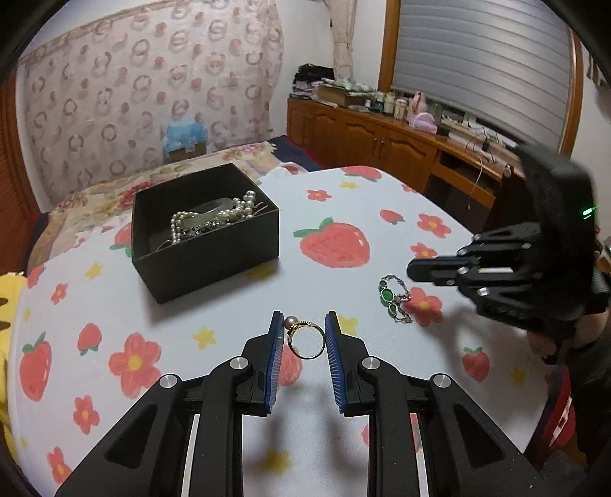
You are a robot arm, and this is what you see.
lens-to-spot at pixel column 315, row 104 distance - 162.7 cm.
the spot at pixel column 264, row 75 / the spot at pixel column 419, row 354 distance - 221.9 cm.
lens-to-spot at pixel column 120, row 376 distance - 12.7 cm.
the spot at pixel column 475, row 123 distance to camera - 106.7 cm.
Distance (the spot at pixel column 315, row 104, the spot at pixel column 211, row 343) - 198.9 cm.
